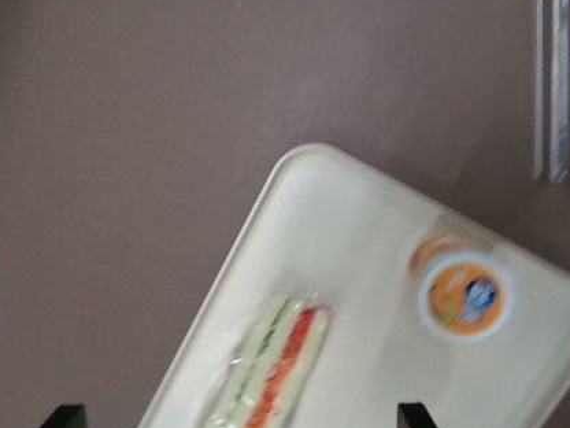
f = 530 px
From this vantage point, how far off is the surface at (13, 59)?
=> 0.413 meters.
Quick one: depth of the surface at (376, 414)?
=> 0.412 meters.
Give me the depth of the surface at (551, 283).
=> 0.379 meters.
The surface at (473, 133) is how far from the camera?
=> 0.376 meters.
How far is the surface at (228, 353) from where the picture was taken?
=> 0.419 meters.
Estimate how far the surface at (228, 353) lies from the surface at (443, 165) in the physical scene.
=> 0.219 meters.
Depth of the surface at (443, 165) from the viewer?
=> 0.382 meters.
What's the range from the camera to the surface at (328, 69)?
=> 0.384 meters.
